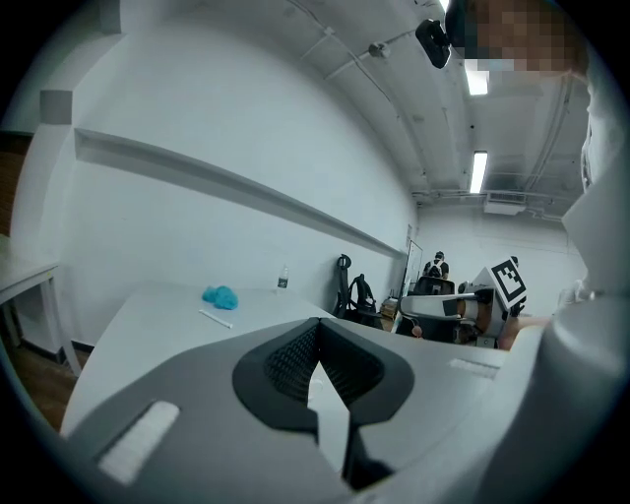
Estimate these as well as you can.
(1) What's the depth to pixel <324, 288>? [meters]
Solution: 1.68 m
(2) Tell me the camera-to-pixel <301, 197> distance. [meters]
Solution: 1.16 m
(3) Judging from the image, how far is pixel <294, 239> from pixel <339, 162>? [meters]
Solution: 0.92 m
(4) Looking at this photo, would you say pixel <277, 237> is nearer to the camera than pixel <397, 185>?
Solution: yes
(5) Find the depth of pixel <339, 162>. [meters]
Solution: 1.41 m
